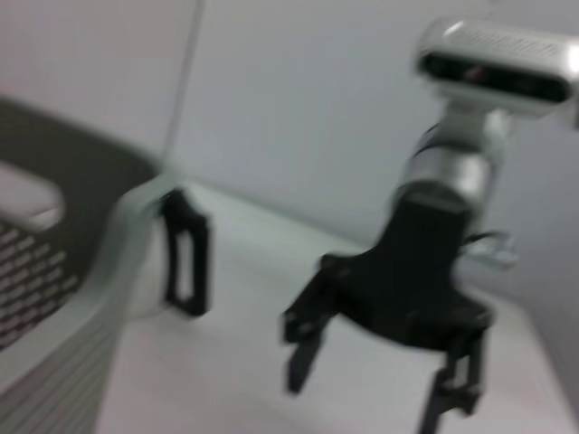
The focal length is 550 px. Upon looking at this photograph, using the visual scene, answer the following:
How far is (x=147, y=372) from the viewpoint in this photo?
414 mm

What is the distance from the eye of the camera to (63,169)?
278 millimetres

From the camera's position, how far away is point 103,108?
2.160 ft

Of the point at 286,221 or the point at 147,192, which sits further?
the point at 286,221

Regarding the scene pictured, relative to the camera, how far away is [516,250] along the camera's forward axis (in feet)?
2.667

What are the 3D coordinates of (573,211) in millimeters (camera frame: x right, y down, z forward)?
(406, -14, 781)

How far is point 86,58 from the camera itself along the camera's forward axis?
1.954 feet

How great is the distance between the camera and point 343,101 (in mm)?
793

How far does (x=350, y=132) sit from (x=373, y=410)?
45.0 centimetres

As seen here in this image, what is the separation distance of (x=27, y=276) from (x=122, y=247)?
13.7cm

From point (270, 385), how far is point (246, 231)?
317 mm

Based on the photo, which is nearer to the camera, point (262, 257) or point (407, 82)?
point (262, 257)

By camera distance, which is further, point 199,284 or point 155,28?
point 155,28

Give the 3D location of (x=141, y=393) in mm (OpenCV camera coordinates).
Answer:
(-100, 122, 392)

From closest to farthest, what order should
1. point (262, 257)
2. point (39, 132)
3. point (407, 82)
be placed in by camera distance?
1. point (39, 132)
2. point (262, 257)
3. point (407, 82)

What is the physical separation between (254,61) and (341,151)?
18.1 centimetres

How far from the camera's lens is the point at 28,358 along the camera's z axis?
6.31 inches

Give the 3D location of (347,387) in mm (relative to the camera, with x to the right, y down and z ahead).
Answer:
(55, 143, 476)

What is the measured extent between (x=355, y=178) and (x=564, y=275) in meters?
0.333

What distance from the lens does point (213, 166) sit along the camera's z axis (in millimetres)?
861

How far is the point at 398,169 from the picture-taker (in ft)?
2.653

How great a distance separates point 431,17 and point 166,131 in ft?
1.353

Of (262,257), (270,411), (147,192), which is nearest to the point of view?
(147,192)
